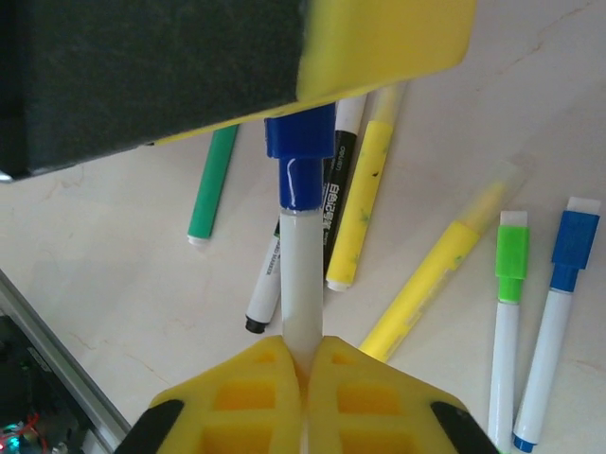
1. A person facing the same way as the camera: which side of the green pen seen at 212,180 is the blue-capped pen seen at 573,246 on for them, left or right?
Right
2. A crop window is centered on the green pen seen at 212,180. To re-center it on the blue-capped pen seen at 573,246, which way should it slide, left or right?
Right
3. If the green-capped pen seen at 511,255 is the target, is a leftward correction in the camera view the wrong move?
Yes
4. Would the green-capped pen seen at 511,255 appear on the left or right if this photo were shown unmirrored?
Right
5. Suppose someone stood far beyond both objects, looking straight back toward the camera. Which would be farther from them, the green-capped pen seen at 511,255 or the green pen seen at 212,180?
The green-capped pen
